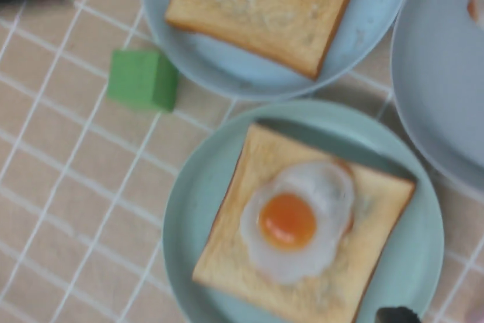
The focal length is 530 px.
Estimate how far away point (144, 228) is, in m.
0.39
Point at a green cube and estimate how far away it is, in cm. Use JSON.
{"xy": [143, 75], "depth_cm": 36.0}
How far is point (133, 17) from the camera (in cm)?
39.8
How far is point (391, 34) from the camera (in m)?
0.35
